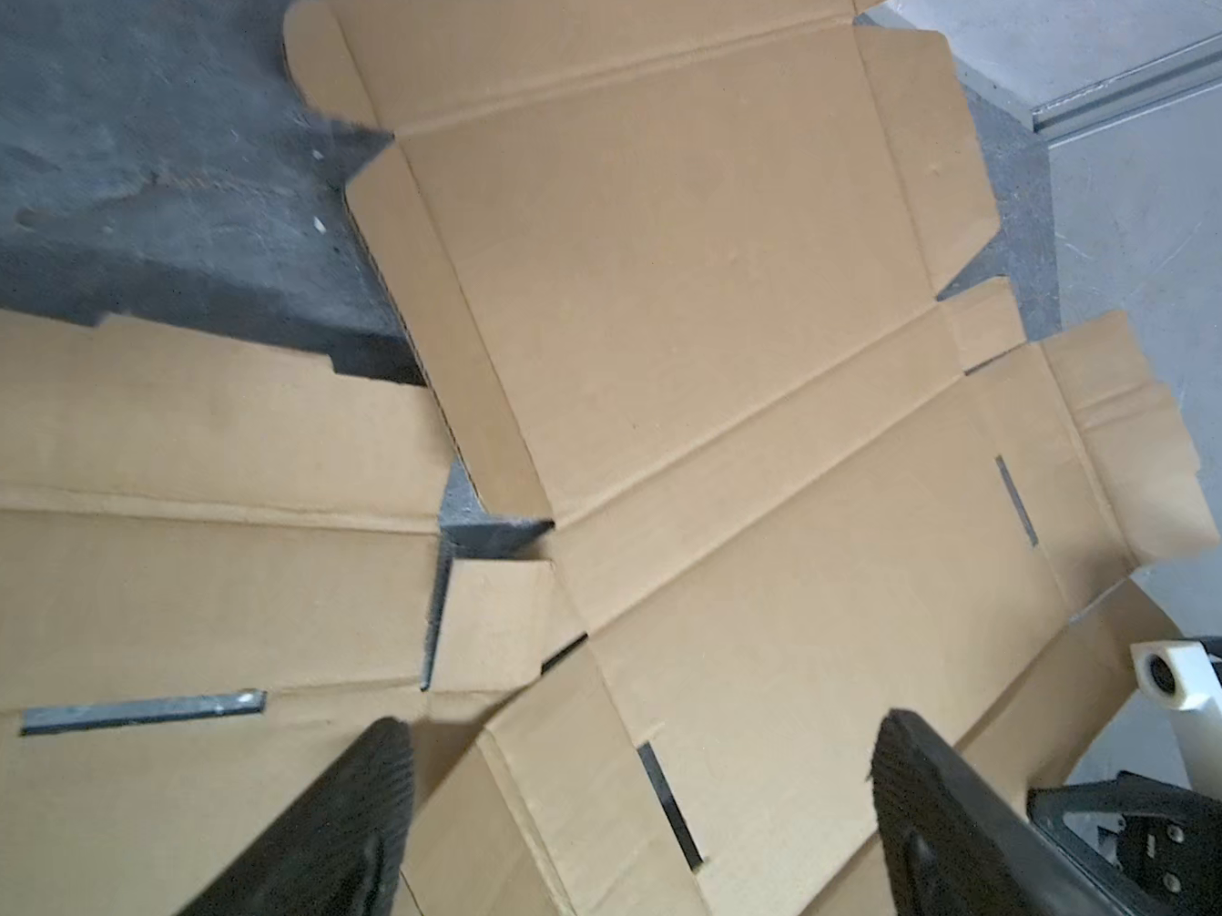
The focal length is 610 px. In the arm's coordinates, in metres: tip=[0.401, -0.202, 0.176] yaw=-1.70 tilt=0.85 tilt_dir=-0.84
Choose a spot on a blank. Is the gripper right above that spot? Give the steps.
Blank: pixel (717, 313)
Going straight down, the gripper lands at: (371, 611)
Gap right in the image ≈ 0.142 m
Gap up in the image ≈ 0.119 m
Image right, in the arm's axes = (cos(yaw), sin(yaw)) = (cos(-1.70), sin(-1.70)) = (-0.129, -0.992)
Image up, in the arm's axes = (-sin(yaw), cos(yaw)) = (0.992, -0.129)
Move = gap right × image right + gap up × image up = 0.142 × (-0.129, -0.992) + 0.119 × (0.992, -0.129) = (0.100, -0.156) m
New position = tip + move = (0.401, -0.202) + (0.100, -0.156) = (0.501, -0.358) m
Length of the move = √(0.100² + (-0.156)²) = 0.185 m
Lined up (within 0.02 m)? 0.185 ≥ 0.02, so no
